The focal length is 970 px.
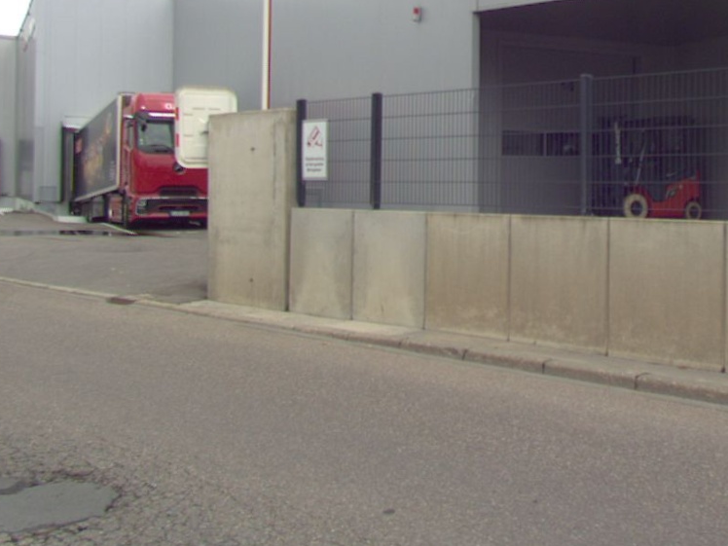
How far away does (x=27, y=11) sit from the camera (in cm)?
4680

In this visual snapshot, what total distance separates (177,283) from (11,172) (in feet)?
165

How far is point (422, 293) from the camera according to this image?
885 cm

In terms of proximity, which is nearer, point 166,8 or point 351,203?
point 351,203

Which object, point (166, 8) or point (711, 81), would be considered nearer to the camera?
point (711, 81)

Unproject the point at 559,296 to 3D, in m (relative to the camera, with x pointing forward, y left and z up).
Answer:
(7.74, -1.57, -0.18)

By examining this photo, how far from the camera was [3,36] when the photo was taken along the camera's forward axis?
190 ft

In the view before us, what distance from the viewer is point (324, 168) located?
9.88 meters

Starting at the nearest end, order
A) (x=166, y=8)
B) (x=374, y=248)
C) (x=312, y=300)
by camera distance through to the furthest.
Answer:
(x=374, y=248), (x=312, y=300), (x=166, y=8)

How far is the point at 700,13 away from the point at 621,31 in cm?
328

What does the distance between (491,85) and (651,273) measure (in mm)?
12412

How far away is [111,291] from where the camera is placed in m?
12.1

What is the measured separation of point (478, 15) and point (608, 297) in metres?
10.7

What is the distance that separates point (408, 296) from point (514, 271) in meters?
1.26

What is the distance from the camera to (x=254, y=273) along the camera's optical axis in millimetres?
10732

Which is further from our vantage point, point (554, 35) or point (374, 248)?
point (554, 35)

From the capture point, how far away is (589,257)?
7505 mm

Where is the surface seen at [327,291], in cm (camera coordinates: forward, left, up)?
(988, 34, -17)

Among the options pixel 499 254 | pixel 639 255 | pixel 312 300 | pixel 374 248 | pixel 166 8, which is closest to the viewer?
pixel 639 255

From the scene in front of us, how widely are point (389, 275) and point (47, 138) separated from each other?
3627 cm

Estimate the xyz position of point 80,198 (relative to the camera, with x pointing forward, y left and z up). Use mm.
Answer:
(40516, 11221, 2989)

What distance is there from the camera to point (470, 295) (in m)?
8.43

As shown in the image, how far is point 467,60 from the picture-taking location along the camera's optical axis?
56.5ft
